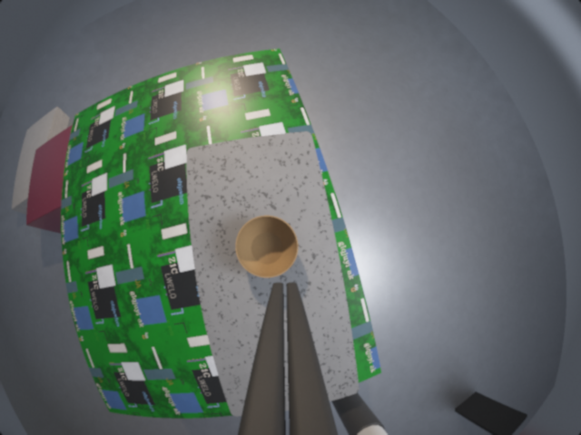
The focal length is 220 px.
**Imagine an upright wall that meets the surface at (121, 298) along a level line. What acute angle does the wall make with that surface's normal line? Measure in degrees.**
0

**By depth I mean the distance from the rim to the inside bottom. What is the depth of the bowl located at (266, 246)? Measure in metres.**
0.052

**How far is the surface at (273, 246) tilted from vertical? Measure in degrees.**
90

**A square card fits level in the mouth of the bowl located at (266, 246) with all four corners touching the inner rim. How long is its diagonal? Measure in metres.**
0.108

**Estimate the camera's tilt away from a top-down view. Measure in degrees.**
13

